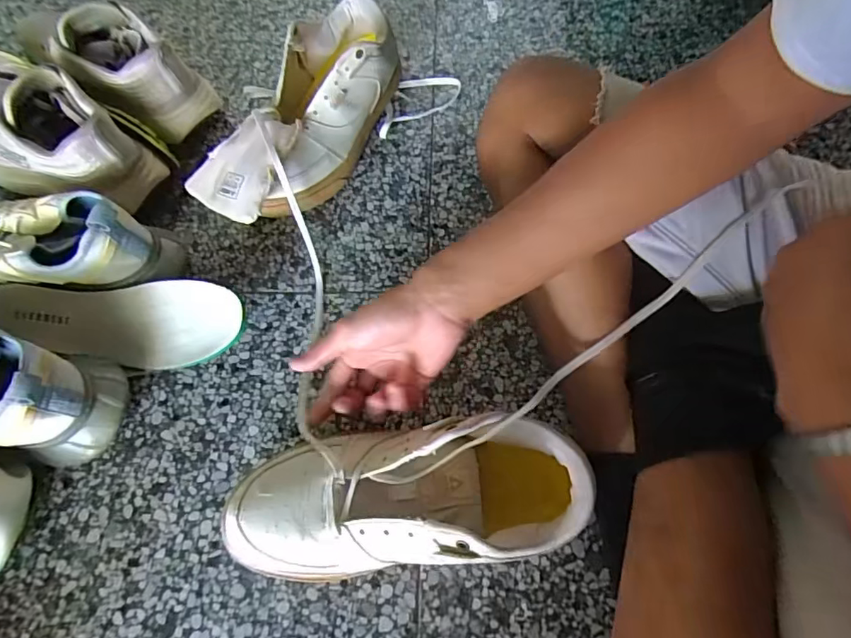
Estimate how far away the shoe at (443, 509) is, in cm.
40.6
